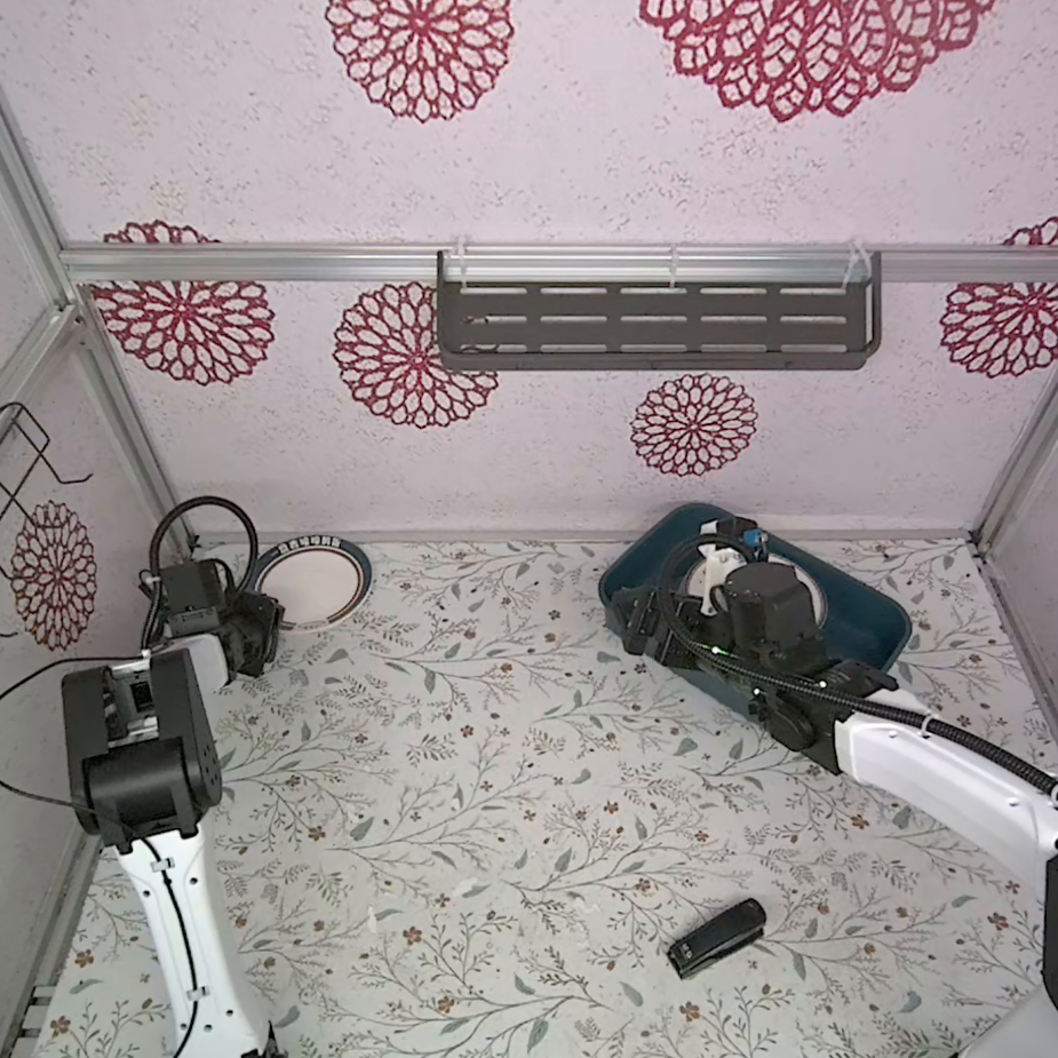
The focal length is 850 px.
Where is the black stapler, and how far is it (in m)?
(748, 917), 0.848 m
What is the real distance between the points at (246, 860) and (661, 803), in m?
0.465
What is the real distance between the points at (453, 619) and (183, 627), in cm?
35.6
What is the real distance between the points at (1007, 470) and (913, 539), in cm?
15.3
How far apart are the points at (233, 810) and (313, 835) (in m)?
0.103
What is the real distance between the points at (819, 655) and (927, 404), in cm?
61.4
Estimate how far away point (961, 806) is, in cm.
54.0
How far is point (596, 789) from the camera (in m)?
0.988
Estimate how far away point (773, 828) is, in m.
0.953
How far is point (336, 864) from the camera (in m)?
0.929
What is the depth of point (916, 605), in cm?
117.2
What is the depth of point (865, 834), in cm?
95.4
